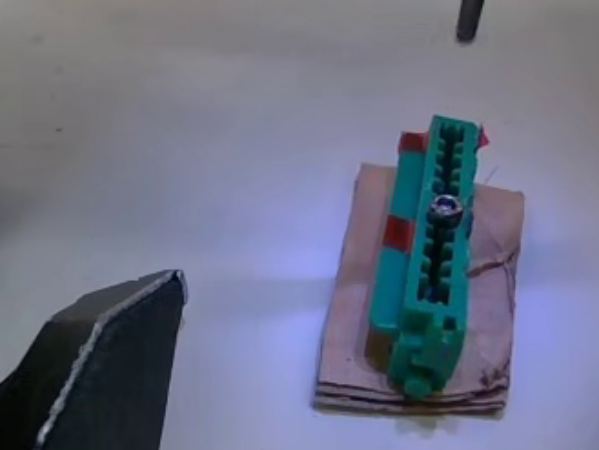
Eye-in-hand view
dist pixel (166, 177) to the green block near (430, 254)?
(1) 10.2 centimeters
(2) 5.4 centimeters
2
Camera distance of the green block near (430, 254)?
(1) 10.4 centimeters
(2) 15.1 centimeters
1
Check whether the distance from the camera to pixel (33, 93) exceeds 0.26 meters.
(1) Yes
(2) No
2
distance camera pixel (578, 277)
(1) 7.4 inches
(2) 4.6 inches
2
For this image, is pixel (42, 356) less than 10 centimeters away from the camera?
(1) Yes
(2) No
1
